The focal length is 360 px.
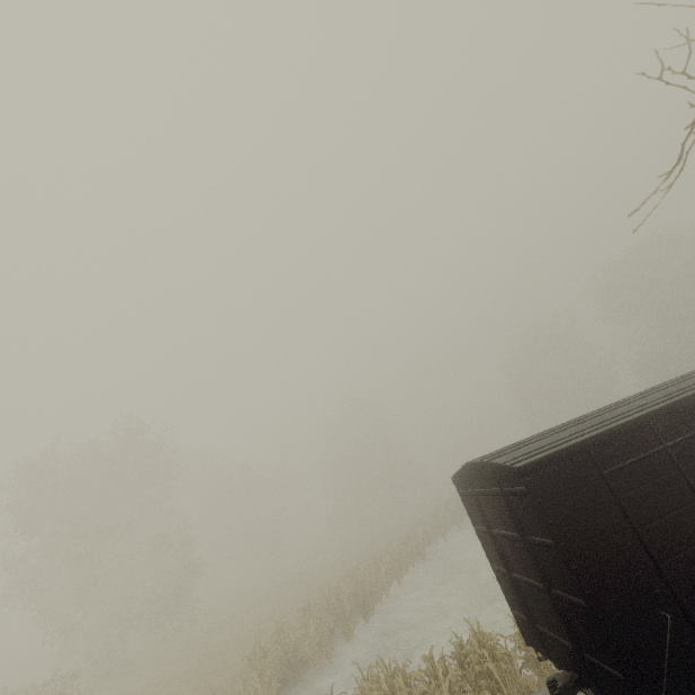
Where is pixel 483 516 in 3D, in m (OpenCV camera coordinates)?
(2.96, 3.72, 7.96)

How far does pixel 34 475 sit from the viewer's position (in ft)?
88.9

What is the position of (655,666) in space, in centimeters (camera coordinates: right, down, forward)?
(432, 448, 515)

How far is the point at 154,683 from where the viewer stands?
782 inches

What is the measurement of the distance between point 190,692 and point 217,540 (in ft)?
104

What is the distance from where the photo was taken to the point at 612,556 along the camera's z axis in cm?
565

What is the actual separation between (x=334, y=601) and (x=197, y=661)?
9.01 metres

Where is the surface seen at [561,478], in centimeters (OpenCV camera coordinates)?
(356, 218, 605)

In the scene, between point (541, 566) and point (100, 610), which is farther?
point (100, 610)

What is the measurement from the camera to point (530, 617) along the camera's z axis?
24.0 feet

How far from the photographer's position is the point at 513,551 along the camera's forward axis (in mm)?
7266

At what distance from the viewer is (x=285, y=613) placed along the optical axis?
2257 centimetres

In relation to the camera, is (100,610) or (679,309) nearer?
(100,610)

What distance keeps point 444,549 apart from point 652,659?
77.3ft

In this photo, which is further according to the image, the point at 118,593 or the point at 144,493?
the point at 118,593

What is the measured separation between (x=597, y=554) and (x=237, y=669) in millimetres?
19120

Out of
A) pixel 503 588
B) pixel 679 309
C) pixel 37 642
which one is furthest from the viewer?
pixel 37 642

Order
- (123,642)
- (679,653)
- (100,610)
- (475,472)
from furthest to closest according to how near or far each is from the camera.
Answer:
(100,610) → (123,642) → (475,472) → (679,653)

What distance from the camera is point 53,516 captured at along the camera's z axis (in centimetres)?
2607

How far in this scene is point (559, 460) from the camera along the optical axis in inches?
241
